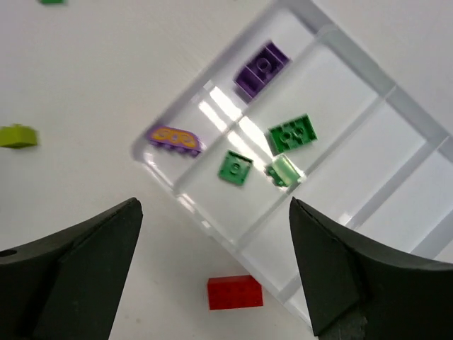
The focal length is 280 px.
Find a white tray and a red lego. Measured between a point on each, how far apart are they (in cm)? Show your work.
White tray: pixel (376, 170), depth ~ 33.7 cm
Red lego: pixel (231, 292), depth ~ 32.5 cm
Gap in the image plane ~ 22.8 cm
Depth gap = 33.7 - 32.5 = 1.2 cm
Straight-line distance = sqrt(gap in the image plane**2 + depth gap**2) = sqrt(22.8**2 + 1.2**2) = 22.8 cm
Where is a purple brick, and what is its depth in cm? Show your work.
Location: (270, 60)
Opposite edges: (241, 89), (279, 50)
Span in pixels = sqrt((279 - 241)**2 + (89 - 50)**2) = 54 px
True span ~ 6.1 cm
Depth = focal length * true span / span in pixels = 280 * 6.1 / 54 = 31.6 cm
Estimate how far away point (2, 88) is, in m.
0.361
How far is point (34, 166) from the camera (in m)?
0.357
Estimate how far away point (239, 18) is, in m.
0.350
